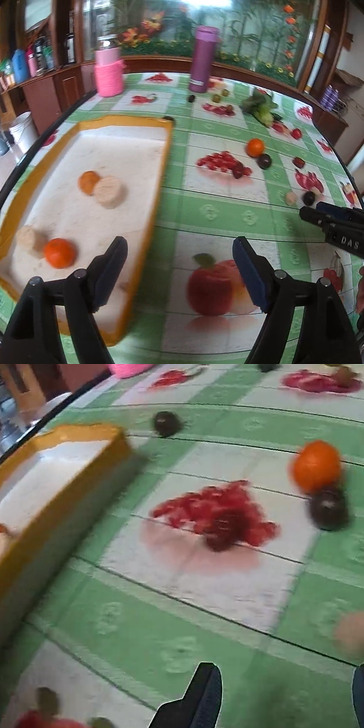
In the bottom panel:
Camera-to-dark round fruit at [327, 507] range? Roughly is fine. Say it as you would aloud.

Eighteen centimetres.

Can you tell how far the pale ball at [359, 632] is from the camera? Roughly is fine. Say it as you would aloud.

Fourteen centimetres.

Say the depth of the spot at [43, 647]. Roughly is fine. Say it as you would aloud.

Twenty-two centimetres.

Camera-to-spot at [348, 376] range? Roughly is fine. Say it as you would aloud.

Twenty-nine centimetres.

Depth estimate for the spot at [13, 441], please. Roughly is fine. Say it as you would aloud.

Two hundred twenty-two centimetres.

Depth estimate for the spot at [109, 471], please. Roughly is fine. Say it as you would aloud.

Twenty-seven centimetres.

